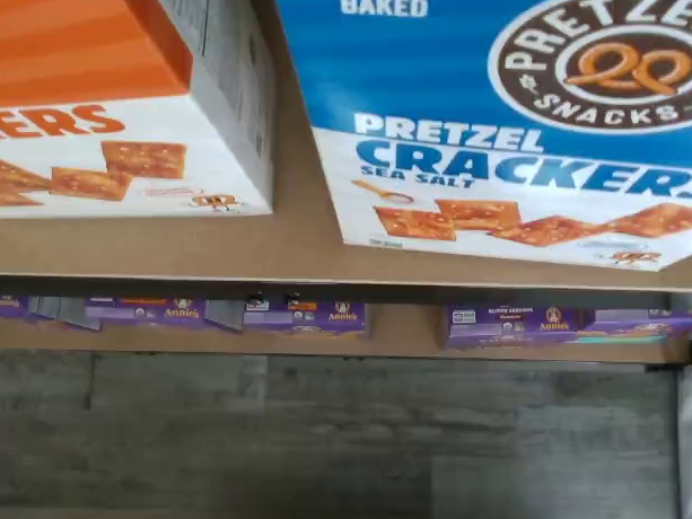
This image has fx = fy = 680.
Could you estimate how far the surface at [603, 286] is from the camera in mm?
304 mm.
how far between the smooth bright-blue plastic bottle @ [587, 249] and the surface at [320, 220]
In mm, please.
I can't tell, because I don't see any smooth bright-blue plastic bottle.
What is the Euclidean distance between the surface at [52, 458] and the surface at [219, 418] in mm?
~257 mm
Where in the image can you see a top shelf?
[296, 242]
